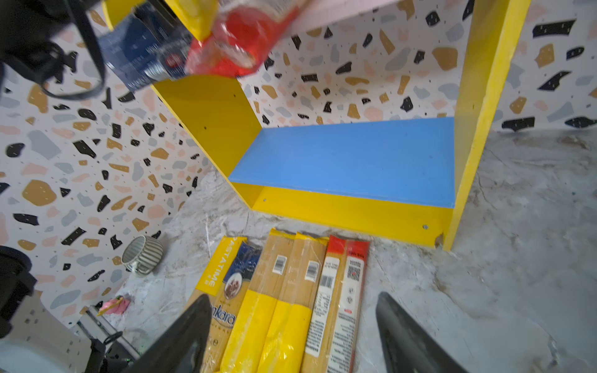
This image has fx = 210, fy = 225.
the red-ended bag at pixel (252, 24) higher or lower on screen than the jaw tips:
Higher
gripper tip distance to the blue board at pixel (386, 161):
37 cm
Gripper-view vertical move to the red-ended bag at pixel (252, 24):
Up
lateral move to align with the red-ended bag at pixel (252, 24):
Left by 3 cm
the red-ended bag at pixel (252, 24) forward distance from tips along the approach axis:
14 cm
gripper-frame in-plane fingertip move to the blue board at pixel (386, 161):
Right by 18 cm, down by 6 cm
